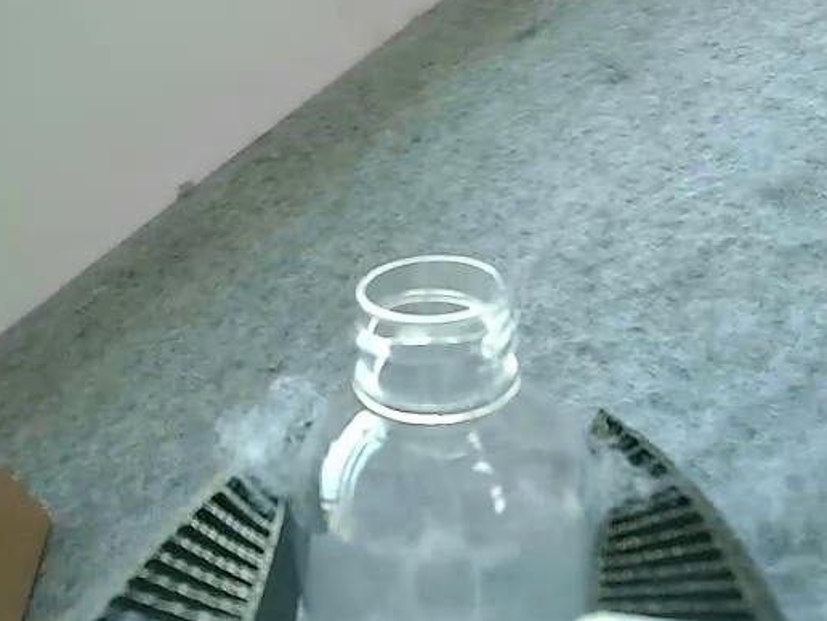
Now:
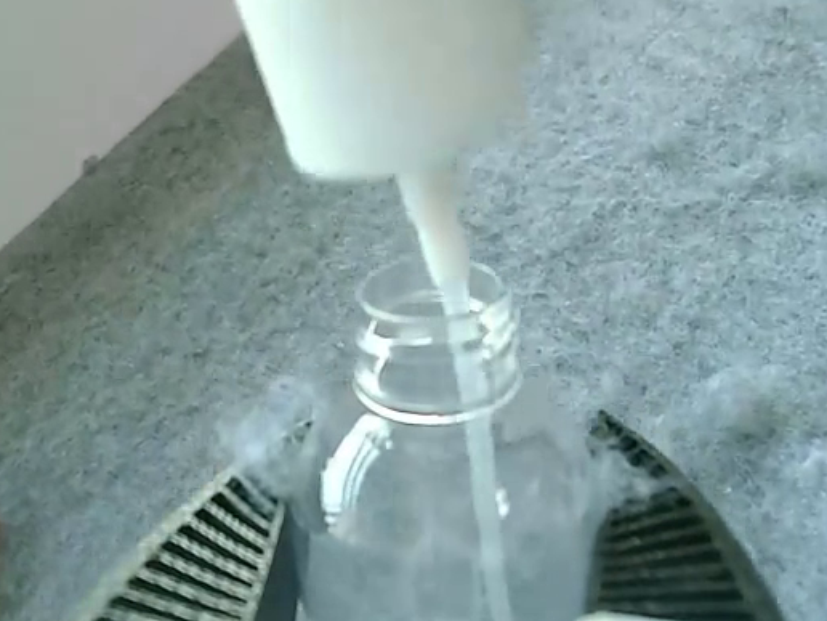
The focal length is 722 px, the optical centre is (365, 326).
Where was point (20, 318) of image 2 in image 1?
[102, 327]
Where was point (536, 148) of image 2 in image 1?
[638, 183]
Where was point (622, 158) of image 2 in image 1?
[734, 195]
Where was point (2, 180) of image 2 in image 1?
[102, 197]
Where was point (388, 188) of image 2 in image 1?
[479, 218]
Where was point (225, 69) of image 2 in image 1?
[321, 107]
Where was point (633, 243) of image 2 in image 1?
[743, 280]
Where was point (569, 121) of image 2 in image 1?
[675, 158]
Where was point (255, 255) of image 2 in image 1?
[337, 278]
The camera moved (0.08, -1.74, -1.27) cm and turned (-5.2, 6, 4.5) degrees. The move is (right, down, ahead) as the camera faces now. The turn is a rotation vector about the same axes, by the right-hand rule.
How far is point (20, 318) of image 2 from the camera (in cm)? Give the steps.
Match in image 1: (102, 327)
Lens distortion: small
Corrected for the turn = (102, 327) rotated by (5.2, -6, -4.5) degrees = (10, 285)
Parallax in y = 285 - 318 = -33 px
Pixels from centre = 285 - 326 = -41 px
Depth = (focal length × move down - pixels from centre × move ahead) / parallax = (722 × (-1.74) - (-41) × (-1.27)) / (-33) = (-1256.28 - 52.07) / (-33) = -1308.35 / (-33) = 39.6 cm
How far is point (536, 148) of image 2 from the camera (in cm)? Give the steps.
Match in image 1: (638, 183)
Lens distortion: small
Corrected for the turn = (638, 183) rotated by (5.2, -6, -4.5) degrees = (546, 101)
Parallax in y = 101 - 148 = -47 px
Pixels from centre = 101 - 326 = -225 px
Depth = (focal length × move down - pixels from centre × move ahead) / parallax = (722 × (-1.74) - (-225) × (-1.27)) / (-47) = (-1256.28 - 285.75) / (-47) = -1542.03 / (-47) = 32.8 cm
